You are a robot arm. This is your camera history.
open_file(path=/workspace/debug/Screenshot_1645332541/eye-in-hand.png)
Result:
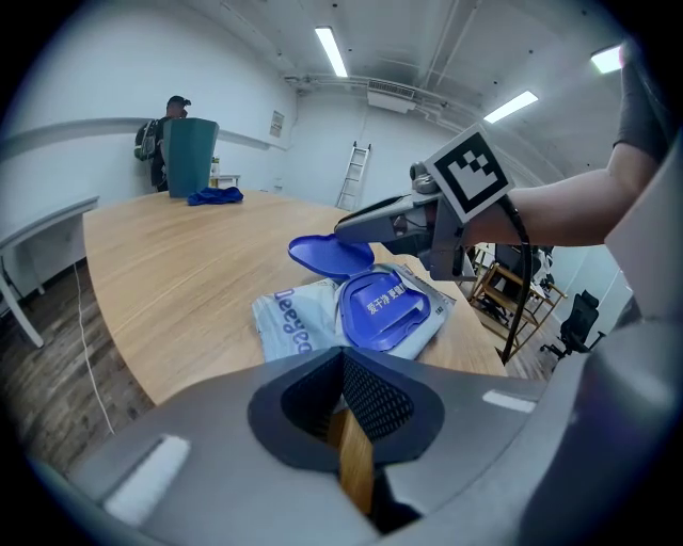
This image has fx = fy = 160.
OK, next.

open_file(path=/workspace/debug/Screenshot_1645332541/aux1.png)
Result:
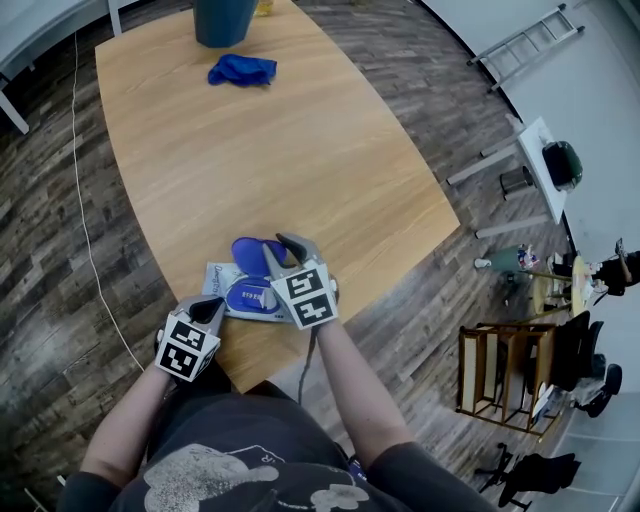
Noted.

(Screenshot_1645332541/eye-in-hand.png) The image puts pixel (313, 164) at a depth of 3.59 metres.
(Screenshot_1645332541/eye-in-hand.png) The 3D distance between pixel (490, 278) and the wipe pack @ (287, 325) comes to 2.49 metres.
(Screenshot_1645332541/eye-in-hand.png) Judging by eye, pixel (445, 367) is 0.12 metres from the camera.
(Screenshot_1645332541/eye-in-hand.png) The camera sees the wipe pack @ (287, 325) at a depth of 0.12 metres.
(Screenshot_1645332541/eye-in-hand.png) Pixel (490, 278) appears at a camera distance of 1.63 metres.
